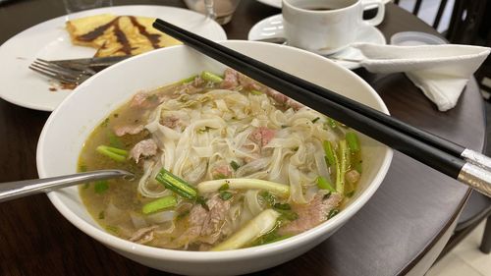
> Please, the length of the green onion near (x=245, y=186) (millimetres)? Answer in JSON.
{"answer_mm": 59}
> What is the real-world size of the white plate near (x=346, y=54) at its longest (millimetres)? Answer in JSON.
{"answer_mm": 131}
> dist the silver fork near (x=61, y=72) to the sliced beef near (x=311, y=213) (millimetres)? Answer in JSON.
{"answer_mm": 273}
